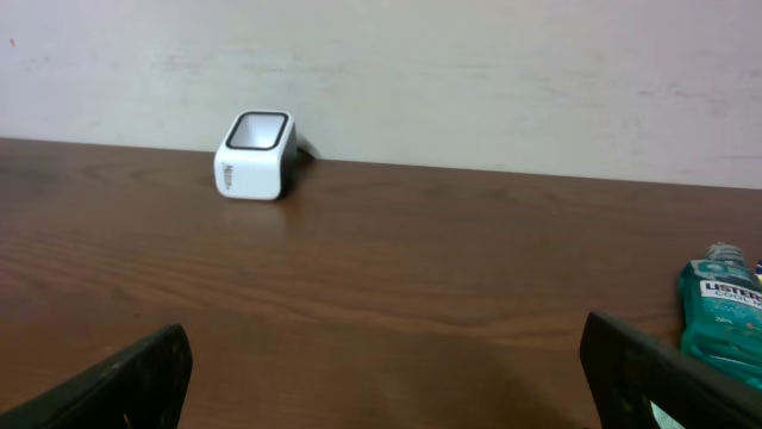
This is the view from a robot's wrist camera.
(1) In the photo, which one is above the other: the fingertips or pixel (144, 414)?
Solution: In the photo, the fingertips are above pixel (144, 414).
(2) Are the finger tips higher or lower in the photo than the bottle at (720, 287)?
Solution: In the photo, the finger tips appear lower than the bottle at (720, 287).
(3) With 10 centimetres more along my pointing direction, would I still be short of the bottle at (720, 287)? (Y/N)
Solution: Y
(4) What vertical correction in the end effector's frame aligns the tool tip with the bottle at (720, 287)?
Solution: Shift 12.3 centimetres down.
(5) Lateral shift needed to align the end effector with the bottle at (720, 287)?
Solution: 29.3 centimetres to the right or so.
